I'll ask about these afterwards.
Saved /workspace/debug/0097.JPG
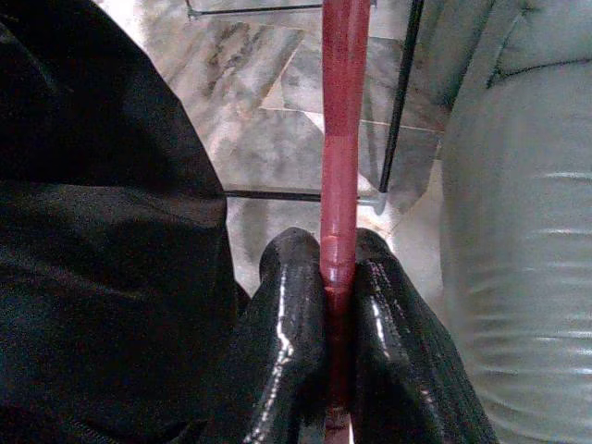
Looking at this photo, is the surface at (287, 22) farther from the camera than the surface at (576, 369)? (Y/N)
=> Y
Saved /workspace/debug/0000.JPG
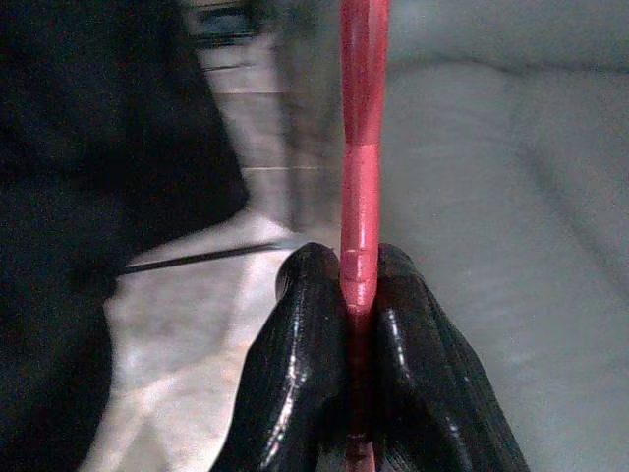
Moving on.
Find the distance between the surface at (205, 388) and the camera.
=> around 0.712 m
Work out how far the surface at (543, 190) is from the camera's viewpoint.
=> around 0.478 m
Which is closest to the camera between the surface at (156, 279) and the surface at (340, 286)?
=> the surface at (340, 286)
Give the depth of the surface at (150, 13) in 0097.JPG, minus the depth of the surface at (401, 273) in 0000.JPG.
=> 1.068 m
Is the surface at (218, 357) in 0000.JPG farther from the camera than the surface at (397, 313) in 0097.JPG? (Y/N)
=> Y
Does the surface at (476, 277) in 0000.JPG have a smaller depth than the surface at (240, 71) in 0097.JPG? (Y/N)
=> Y
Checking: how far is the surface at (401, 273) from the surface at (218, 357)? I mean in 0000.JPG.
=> around 0.740 m
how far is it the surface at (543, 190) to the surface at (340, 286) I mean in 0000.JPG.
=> around 0.492 m
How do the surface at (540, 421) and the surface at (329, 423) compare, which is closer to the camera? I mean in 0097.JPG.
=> the surface at (329, 423)
